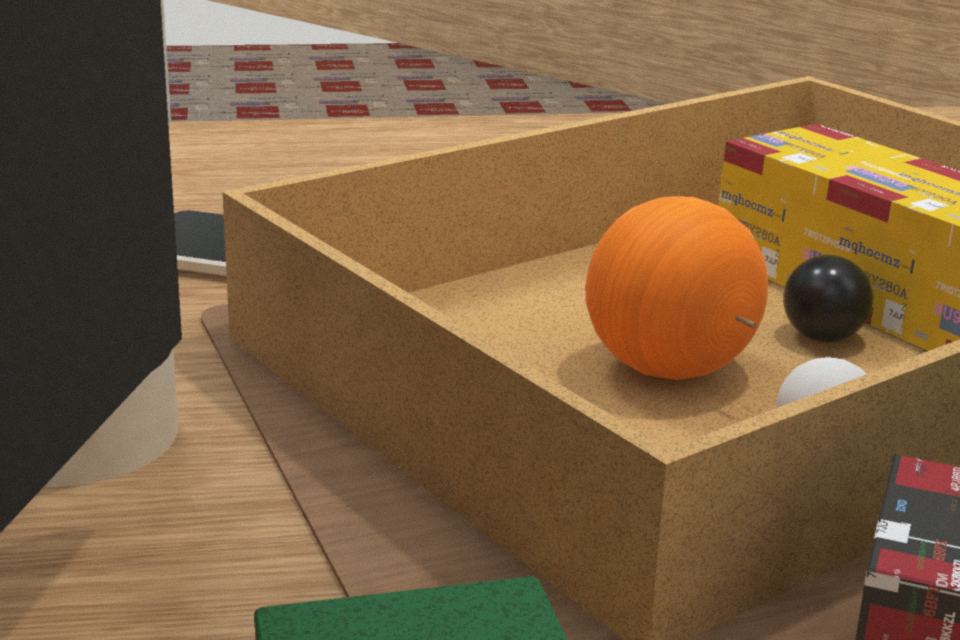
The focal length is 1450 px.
Pixel (x=291, y=88) is farther from the camera than pixel (x=869, y=155) by three hundred seventy-six centimetres.
The ball at (x=828, y=298) is farther from the camera than pixel (x=450, y=394) by fourteen centimetres.
Pixel (x=853, y=57) is farther from the camera than pixel (x=330, y=162) by three hundred twelve centimetres.
Pixel (x=869, y=112) is farther from the camera than pixel (x=768, y=566) by thirty-four centimetres.
